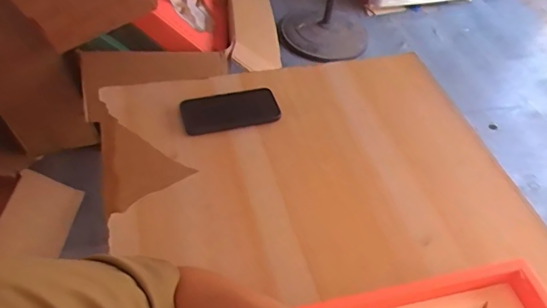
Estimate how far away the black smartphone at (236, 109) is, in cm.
73.0
